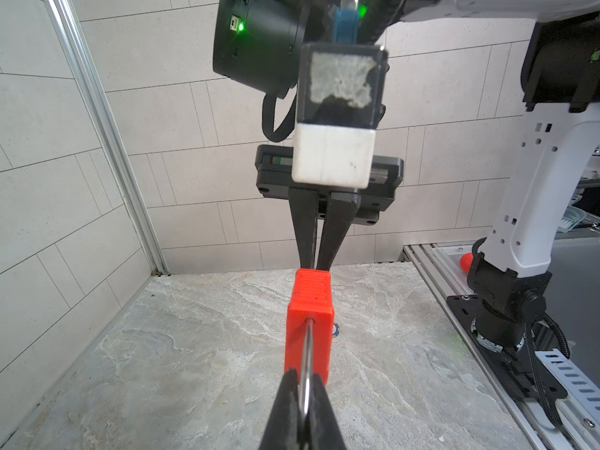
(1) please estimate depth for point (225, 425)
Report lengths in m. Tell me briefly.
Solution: Maybe 0.347 m.
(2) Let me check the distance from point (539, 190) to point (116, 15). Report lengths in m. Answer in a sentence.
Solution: They're about 0.785 m apart.
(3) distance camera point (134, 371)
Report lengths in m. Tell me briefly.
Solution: 0.436 m.
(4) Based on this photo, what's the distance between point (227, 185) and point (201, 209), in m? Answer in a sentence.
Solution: The distance is about 0.101 m.
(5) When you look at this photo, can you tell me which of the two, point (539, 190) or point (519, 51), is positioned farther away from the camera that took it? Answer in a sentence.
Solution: Point (519, 51), it's more distant.
